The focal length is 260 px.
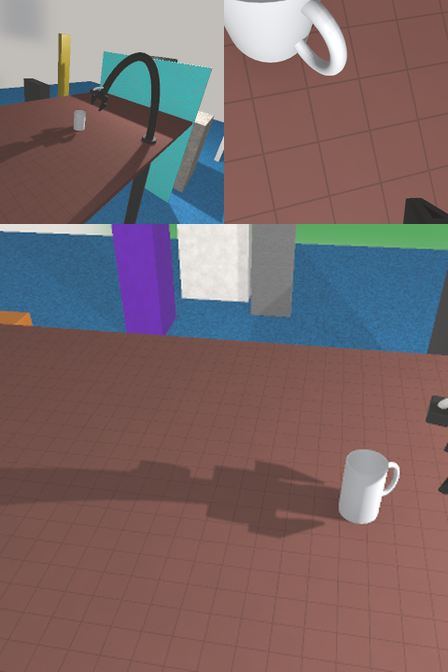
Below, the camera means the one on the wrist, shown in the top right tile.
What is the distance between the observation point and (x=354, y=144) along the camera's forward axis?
9.06 inches

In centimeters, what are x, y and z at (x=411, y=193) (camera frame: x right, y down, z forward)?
(6.8, 7.3, 23.9)

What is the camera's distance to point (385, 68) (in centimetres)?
24.0

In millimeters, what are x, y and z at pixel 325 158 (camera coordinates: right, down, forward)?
(-9, 40, 224)

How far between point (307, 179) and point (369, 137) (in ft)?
0.215

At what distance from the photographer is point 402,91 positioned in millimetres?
243

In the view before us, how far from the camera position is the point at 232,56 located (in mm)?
211

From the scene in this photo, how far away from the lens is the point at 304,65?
0.224 metres

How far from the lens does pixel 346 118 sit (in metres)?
0.230

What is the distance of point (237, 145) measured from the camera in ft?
0.684

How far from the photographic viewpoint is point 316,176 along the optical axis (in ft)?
0.726

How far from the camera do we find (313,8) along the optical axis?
128 mm

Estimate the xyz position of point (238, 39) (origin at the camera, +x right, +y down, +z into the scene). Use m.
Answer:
(-0.067, -0.050, 0.175)
